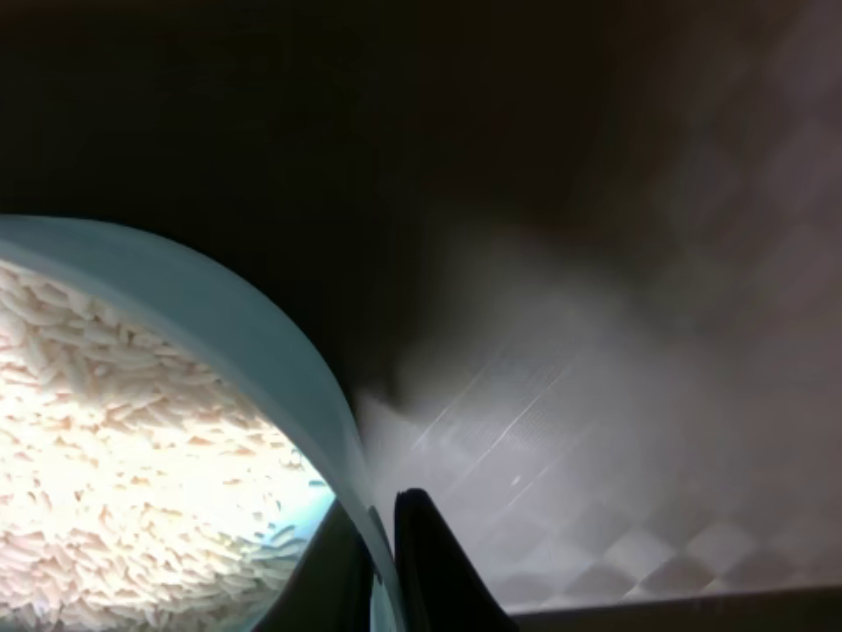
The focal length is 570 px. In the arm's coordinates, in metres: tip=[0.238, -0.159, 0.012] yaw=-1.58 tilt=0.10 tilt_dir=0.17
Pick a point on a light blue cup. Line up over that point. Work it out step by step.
Light blue cup: at (123, 264)
Spot straight below the gripper: (380, 444)
Gap right in the image ≈ -0.038 m
Gap up in the image ≈ 0.043 m
Image right, in the arm's axes = (cos(yaw), sin(yaw)) = (cos(-1.58), sin(-1.58)) = (-0.009, -1.000)
Image up, in the arm's axes = (-sin(yaw), cos(yaw)) = (1.000, -0.009)
Move = gap right · image right + gap up · image up = -0.038 · (-0.009, -1.000) + 0.043 · (1.000, -0.009) = (0.043, 0.038) m
Target = tip + move = (0.238, -0.159) + (0.043, 0.038) = (0.281, -0.121) m
Length of the move = √(0.043² + 0.038²) = 0.057 m
Lined up before the move (within 0.02 m)? 0.057 ≥ 0.02, so no
